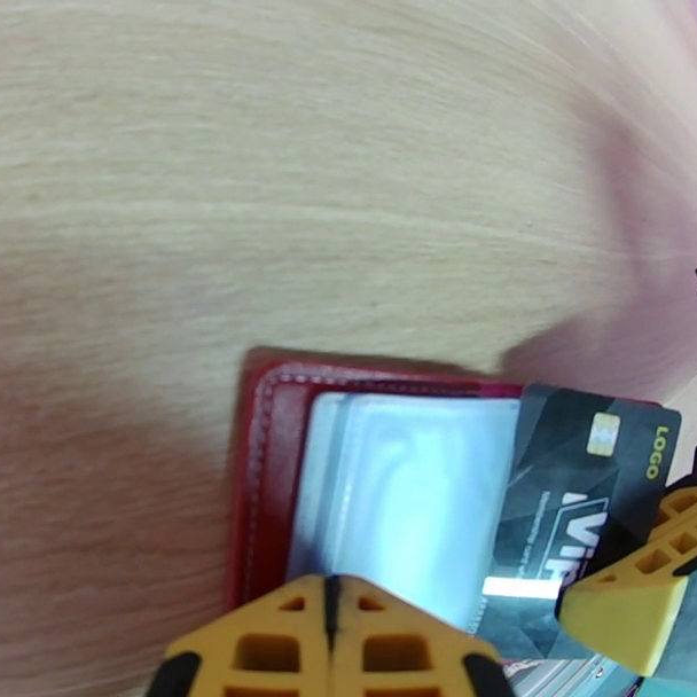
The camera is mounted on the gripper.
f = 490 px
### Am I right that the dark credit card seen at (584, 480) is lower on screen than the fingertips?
no

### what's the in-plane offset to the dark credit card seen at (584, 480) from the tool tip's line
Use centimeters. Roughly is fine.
right by 7, up by 0

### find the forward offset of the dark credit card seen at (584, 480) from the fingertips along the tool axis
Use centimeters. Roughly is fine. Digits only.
3

